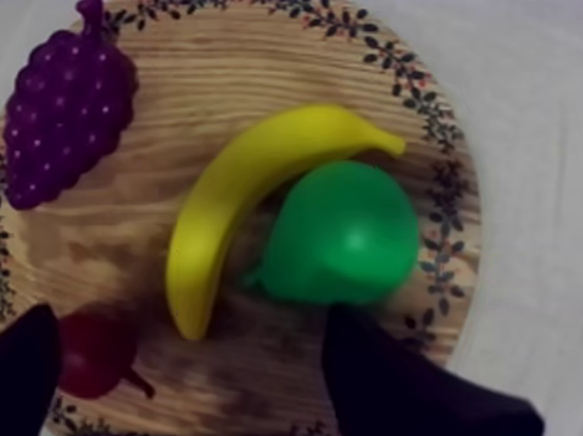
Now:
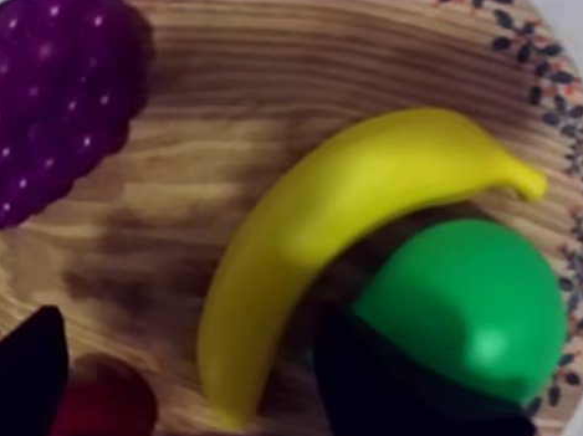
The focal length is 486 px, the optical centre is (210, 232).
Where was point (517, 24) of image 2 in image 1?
[381, 44]
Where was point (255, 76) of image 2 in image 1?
[205, 97]
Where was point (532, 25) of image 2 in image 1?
[392, 43]
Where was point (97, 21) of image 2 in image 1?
[102, 57]
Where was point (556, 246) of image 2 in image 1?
[424, 190]
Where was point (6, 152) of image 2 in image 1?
[38, 143]
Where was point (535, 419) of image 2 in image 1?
[431, 328]
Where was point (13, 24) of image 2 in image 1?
[48, 57]
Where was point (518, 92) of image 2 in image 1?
[384, 89]
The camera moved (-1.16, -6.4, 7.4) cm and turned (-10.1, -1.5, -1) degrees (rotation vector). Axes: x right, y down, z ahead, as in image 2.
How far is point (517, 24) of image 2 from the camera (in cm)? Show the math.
In image 1: (381, 44)
Lens distortion: too large to triangulate
Depth ~ 13.9 cm
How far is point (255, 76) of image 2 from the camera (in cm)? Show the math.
In image 1: (205, 97)
Lens distortion: too large to triangulate
Depth ~ 17.8 cm
